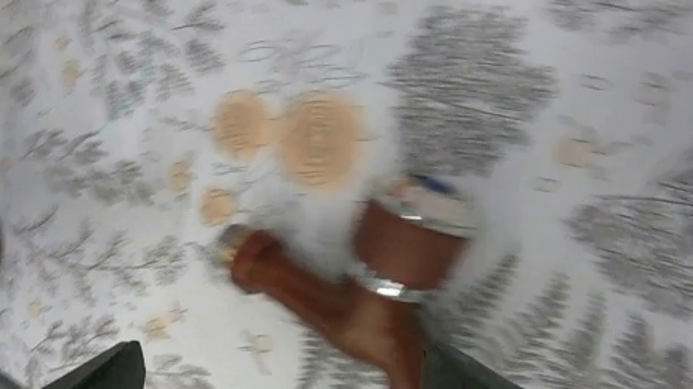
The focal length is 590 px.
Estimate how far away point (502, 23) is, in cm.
20.2
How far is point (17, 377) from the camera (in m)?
0.354
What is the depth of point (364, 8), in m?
0.228
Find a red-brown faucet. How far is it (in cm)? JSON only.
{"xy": [417, 224], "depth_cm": 18.5}
